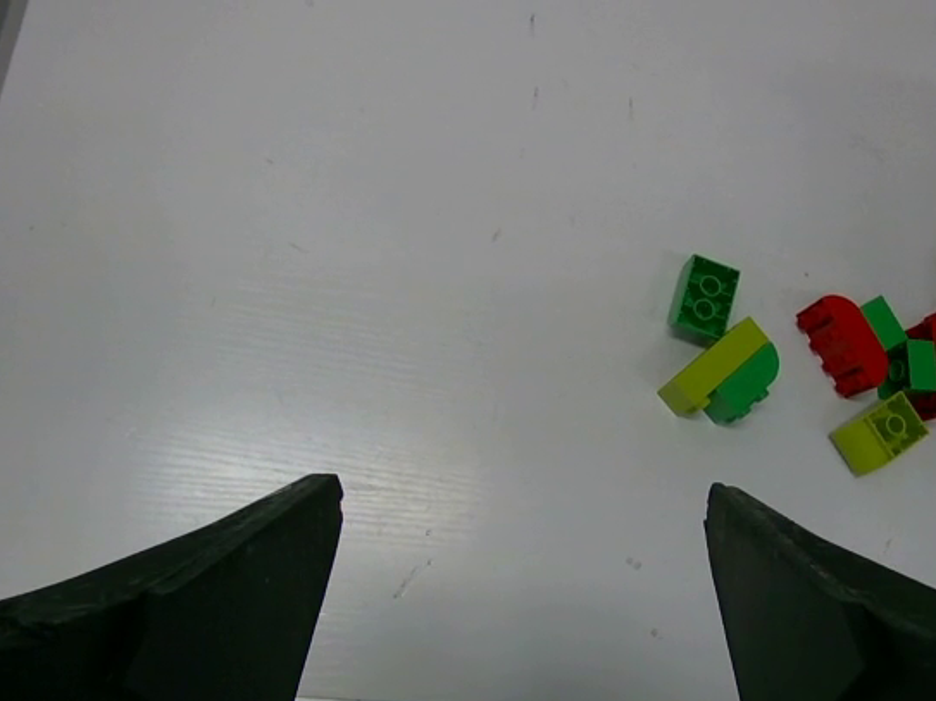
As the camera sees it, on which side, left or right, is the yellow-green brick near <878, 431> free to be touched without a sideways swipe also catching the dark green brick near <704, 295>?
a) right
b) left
a
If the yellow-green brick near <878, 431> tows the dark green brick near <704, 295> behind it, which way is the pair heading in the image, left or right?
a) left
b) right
b
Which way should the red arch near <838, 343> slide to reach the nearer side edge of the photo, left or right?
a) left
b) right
b
